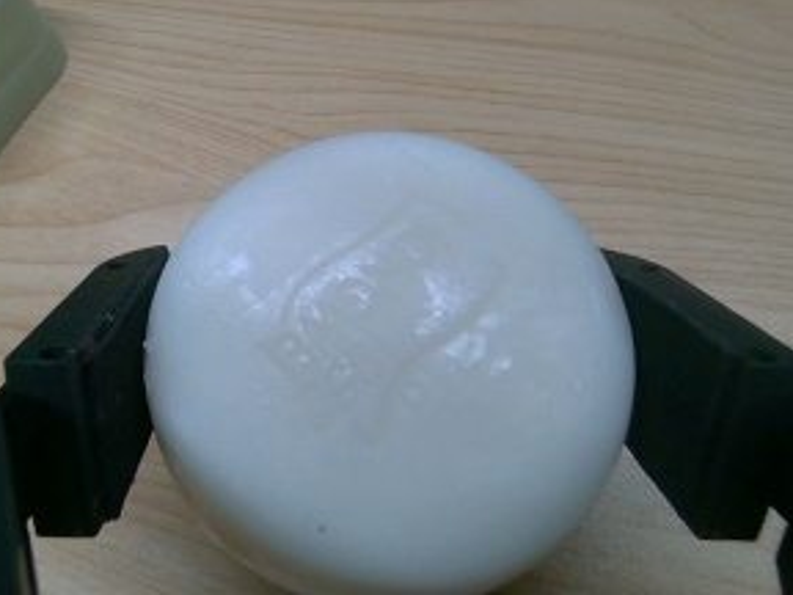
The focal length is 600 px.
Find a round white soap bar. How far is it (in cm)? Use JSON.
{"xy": [392, 345], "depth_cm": 6.9}
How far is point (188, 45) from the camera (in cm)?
19.3
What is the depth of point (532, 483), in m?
0.07
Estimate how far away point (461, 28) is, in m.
0.18
